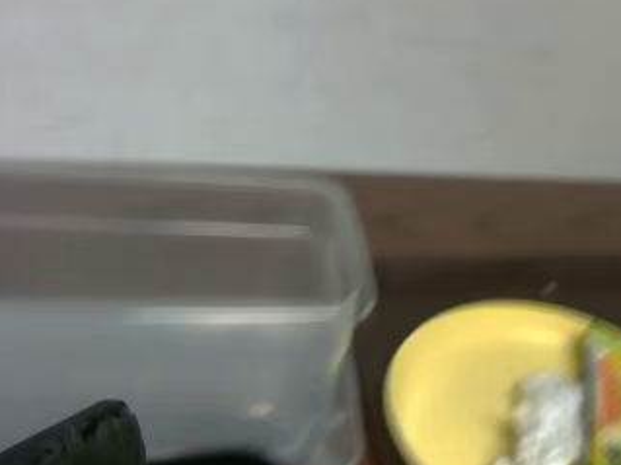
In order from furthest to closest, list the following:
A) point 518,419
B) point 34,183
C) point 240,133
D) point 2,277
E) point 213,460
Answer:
point 240,133 → point 2,277 → point 34,183 → point 518,419 → point 213,460

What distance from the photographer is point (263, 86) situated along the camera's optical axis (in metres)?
0.588

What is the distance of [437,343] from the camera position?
384 millimetres

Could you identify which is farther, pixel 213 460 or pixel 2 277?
pixel 2 277

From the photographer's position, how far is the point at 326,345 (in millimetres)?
278

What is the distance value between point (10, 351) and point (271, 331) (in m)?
0.095

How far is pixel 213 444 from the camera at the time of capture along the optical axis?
1.015ft

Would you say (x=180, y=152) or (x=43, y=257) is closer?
(x=43, y=257)

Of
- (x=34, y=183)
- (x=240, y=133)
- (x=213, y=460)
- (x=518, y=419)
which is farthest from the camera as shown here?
(x=240, y=133)

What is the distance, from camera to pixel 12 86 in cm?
56.9

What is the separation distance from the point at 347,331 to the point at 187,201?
14.1 centimetres

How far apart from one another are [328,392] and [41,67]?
0.402 metres

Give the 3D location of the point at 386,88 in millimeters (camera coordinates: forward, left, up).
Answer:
(600, -73, 137)

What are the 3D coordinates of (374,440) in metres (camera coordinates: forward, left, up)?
(0.334, -0.035, -0.109)

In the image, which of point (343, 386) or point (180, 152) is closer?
point (343, 386)

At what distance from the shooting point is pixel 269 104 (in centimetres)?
59.5

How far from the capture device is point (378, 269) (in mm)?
465

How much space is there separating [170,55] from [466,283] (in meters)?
0.317

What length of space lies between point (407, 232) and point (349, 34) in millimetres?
188

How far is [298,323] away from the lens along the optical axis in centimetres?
26.9

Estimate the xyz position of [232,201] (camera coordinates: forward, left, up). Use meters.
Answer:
(0.374, 0.042, 0.018)

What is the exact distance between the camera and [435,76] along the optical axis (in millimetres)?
598

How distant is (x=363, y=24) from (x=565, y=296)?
0.300 m
